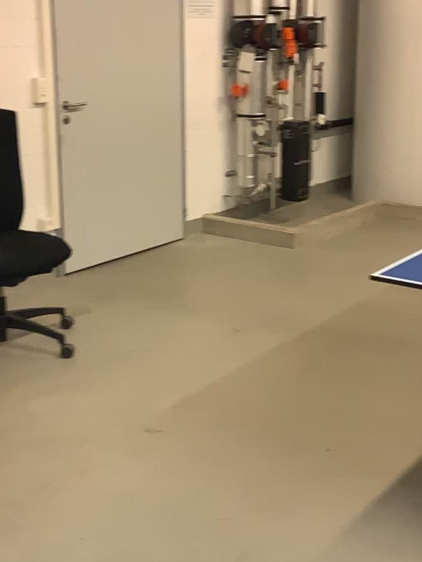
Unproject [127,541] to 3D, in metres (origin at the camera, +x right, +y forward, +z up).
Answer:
(-0.24, 2.75, -0.77)

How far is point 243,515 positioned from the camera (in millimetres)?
2886

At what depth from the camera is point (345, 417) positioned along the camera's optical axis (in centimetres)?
356

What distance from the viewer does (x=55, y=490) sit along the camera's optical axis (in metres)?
3.03

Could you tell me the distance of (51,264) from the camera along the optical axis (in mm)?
4039

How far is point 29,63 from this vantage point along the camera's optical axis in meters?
4.91

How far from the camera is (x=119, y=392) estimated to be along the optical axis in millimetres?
3797

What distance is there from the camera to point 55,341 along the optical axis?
13.7ft

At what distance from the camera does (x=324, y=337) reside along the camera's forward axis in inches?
174

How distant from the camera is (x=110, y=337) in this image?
4433mm
